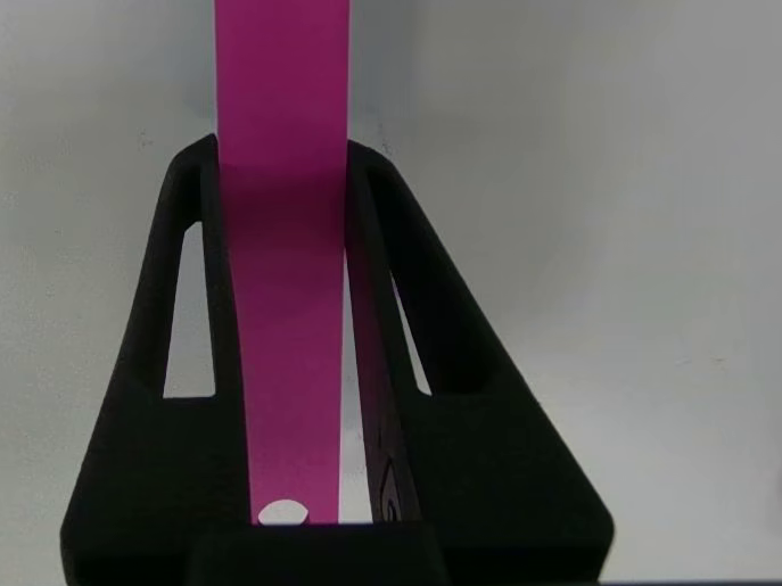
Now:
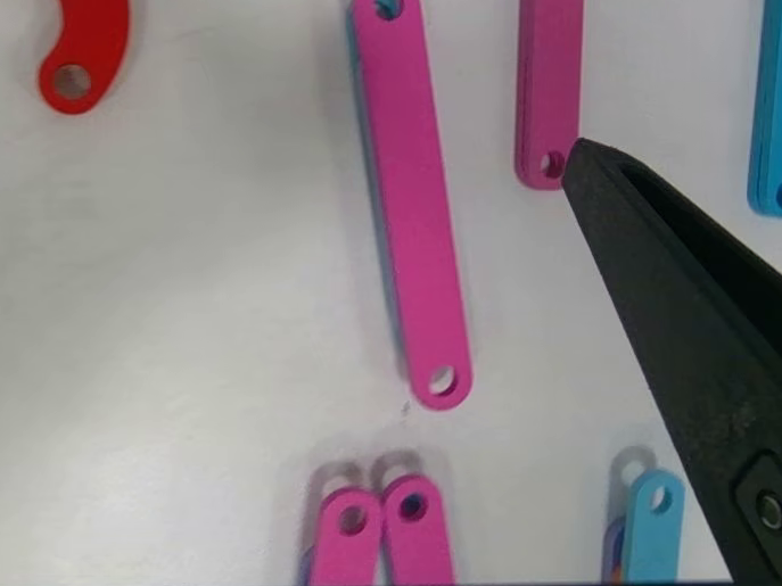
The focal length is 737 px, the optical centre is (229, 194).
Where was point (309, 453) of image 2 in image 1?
out of view
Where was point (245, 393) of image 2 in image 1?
out of view
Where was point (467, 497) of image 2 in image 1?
out of view
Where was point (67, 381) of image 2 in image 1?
out of view
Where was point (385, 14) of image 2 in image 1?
out of view
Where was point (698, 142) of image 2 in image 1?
out of view
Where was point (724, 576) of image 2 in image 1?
out of view
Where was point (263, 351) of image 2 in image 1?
out of view
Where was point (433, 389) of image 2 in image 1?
out of view
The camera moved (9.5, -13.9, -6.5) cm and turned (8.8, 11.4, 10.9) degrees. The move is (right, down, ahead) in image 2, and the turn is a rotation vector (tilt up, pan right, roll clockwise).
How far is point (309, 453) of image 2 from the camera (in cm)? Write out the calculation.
Match in image 1: out of view, so can't triangulate
Estimated depth ≈ 22.4 cm
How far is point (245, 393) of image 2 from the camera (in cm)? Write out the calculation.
Match in image 1: out of view, so can't triangulate
Estimated depth ≈ 21.8 cm
